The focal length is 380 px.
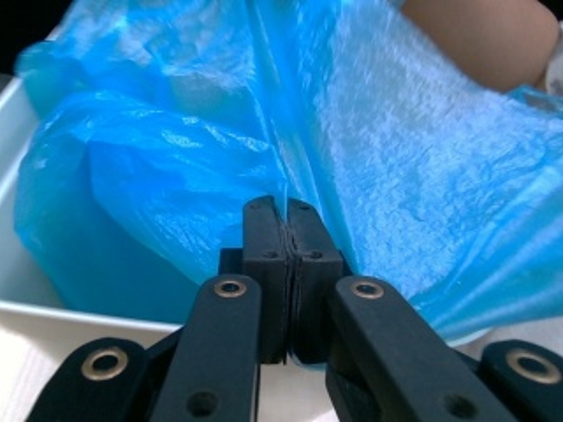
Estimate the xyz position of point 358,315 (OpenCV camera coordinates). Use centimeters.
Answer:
(1.3, 1.8, 6.8)

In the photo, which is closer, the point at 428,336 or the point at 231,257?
the point at 428,336

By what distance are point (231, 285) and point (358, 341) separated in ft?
0.083

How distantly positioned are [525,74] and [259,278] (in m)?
0.431

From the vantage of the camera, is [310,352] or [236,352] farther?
[310,352]

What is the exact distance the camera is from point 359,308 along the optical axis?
0.070 metres

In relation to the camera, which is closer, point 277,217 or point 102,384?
point 102,384

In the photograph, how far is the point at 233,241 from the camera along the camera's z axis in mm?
137

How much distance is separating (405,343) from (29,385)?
1.278 feet

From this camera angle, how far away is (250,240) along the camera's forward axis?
8.9cm

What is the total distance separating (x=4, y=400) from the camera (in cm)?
31.5

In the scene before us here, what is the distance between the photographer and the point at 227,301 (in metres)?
0.069

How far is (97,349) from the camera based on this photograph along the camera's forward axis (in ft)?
0.190

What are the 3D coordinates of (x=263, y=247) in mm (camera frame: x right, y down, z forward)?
(-4, 8, 86)

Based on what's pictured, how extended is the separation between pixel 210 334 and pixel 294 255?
3.1 cm

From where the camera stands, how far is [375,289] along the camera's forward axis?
0.076 metres

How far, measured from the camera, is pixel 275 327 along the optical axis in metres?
0.084

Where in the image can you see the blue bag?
(400, 157)
